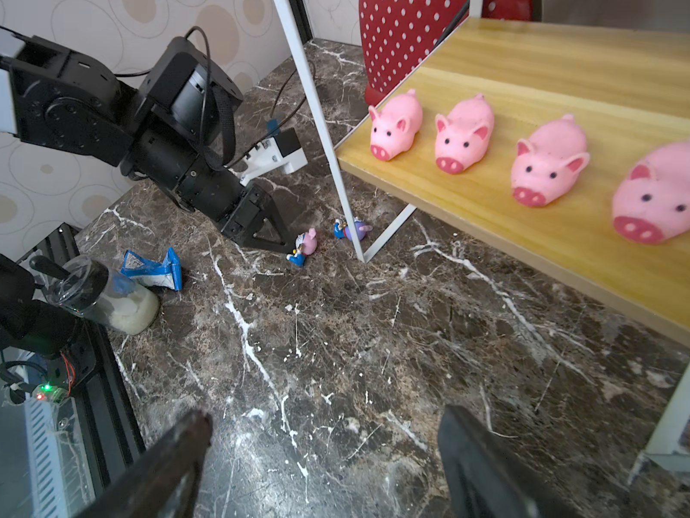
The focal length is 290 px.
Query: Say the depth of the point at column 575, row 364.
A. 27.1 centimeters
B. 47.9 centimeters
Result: A. 27.1 centimeters
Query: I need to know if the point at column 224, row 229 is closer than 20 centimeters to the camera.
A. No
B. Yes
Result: A. No
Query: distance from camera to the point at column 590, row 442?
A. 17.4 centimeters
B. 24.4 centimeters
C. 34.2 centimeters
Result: B. 24.4 centimeters
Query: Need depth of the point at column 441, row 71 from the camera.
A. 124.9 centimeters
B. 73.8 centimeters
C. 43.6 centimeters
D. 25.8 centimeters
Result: D. 25.8 centimeters
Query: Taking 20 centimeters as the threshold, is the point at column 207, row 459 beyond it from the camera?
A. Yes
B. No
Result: A. Yes
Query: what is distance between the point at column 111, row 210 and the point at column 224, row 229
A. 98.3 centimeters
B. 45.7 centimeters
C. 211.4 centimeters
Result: B. 45.7 centimeters
